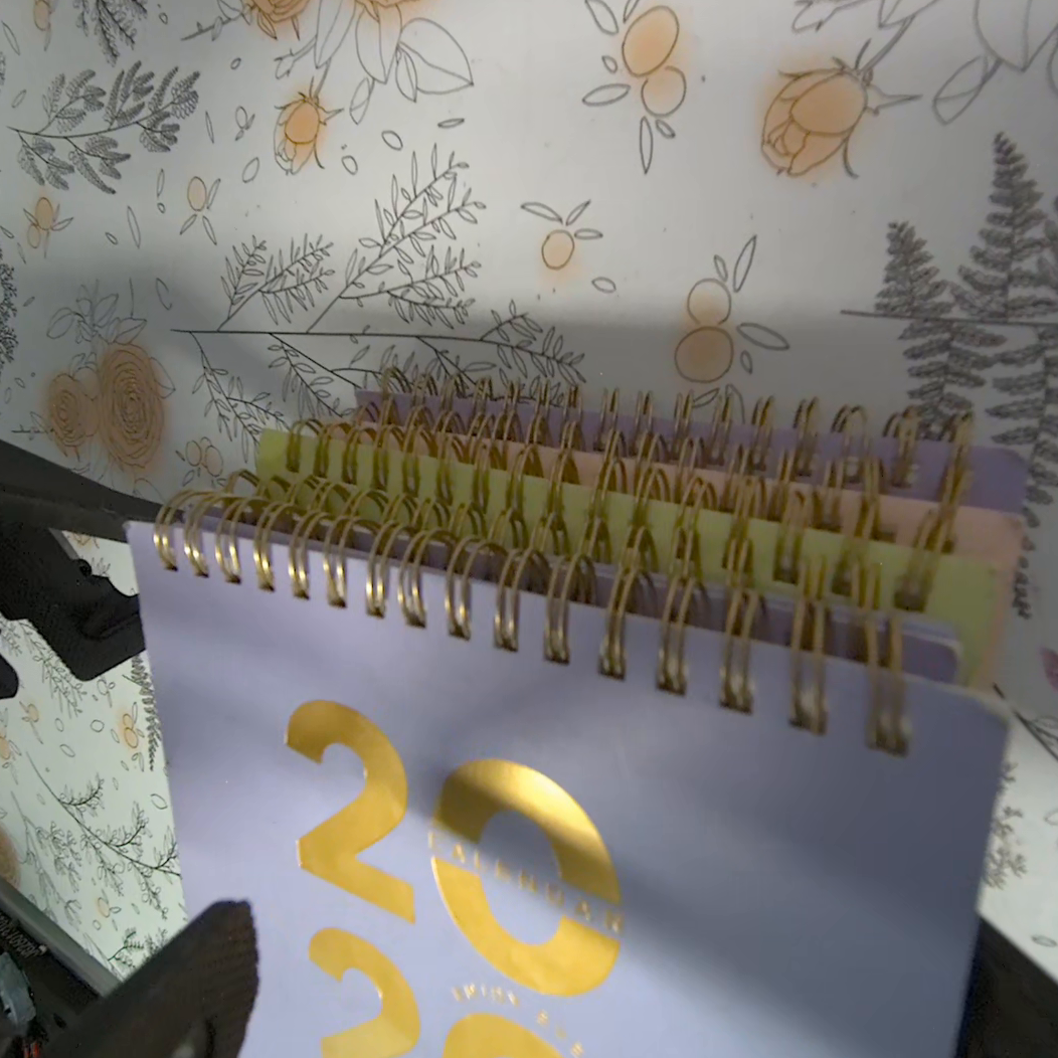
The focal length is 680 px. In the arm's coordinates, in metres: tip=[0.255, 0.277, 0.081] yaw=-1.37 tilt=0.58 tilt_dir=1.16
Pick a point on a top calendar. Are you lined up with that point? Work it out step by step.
Top calendar: pixel (699, 830)
Spot straight below the gripper: (601, 907)
Error right in the picture ≈ 0.015 m
Error up in the picture ≈ 0.016 m
Picture right, in the arm's axes = (cos(yaw), sin(yaw)) = (cos(-1.37), sin(-1.37)) = (0.199, -0.980)
Picture up, in the arm's axes = (-sin(yaw), cos(yaw)) = (0.980, 0.199)
Move = error right × picture right + error up × picture up = 0.015 × (0.199, -0.980) + 0.016 × (0.980, 0.199) = (0.019, -0.012) m
Target = tip + move = (0.255, 0.277) + (0.019, -0.012) = (0.274, 0.265) m
Length of the move = √(0.019² + (-0.012)²) = 0.022 m
Lined up (within 0.02 m)? 0.022 ≥ 0.02, so no
